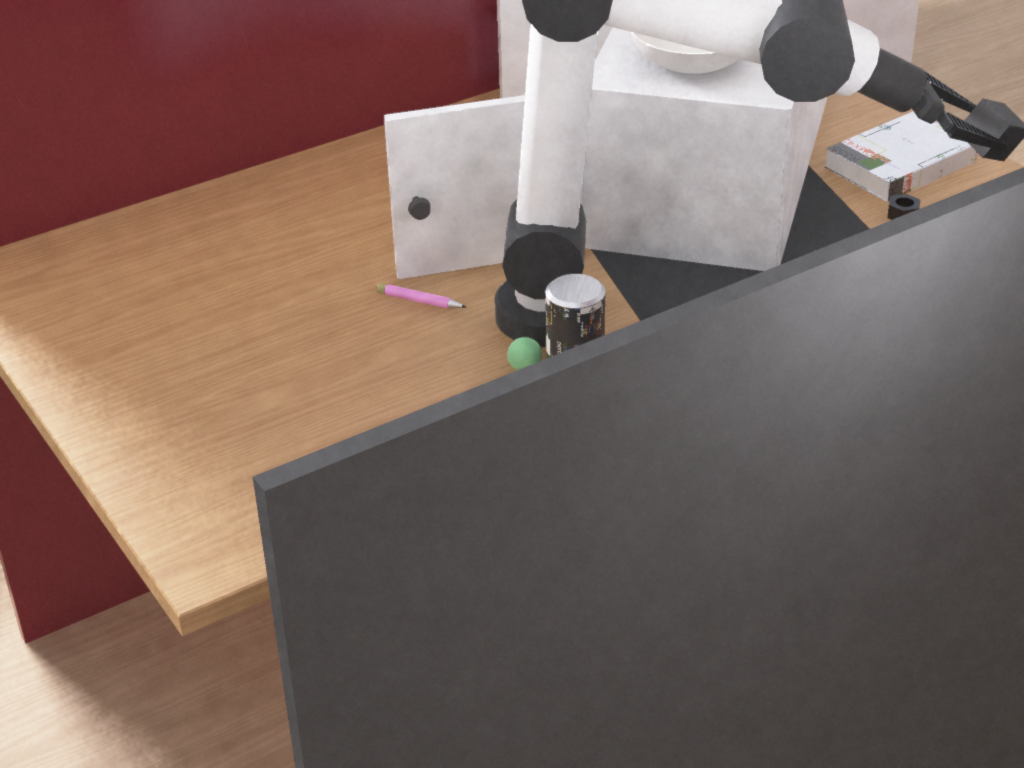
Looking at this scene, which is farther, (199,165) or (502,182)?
(199,165)

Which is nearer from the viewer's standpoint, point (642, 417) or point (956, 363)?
point (642, 417)

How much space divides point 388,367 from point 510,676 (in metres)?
0.574

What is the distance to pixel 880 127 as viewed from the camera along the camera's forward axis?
2.374 m

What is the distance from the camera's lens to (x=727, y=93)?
2.044 metres

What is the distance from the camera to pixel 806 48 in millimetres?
1713

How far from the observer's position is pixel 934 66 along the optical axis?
159.39 inches

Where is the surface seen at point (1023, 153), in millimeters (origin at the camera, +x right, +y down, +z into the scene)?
(1099, -495, 3708)

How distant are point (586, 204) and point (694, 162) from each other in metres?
0.154

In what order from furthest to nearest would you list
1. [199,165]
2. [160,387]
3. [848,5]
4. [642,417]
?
1. [848,5]
2. [199,165]
3. [160,387]
4. [642,417]

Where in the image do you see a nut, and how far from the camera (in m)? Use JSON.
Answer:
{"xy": [902, 205], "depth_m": 2.248}

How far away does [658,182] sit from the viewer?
2111 mm

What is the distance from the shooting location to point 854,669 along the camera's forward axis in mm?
1844

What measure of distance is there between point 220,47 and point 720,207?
695mm

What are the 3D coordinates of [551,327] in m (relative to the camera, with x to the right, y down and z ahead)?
(0.044, -0.063, 1.912)

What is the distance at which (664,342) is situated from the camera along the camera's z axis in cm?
140.8

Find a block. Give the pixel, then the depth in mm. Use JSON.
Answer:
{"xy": [997, 127], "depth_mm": 1858}

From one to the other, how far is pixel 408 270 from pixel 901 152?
0.696 meters

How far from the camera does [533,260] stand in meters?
1.963
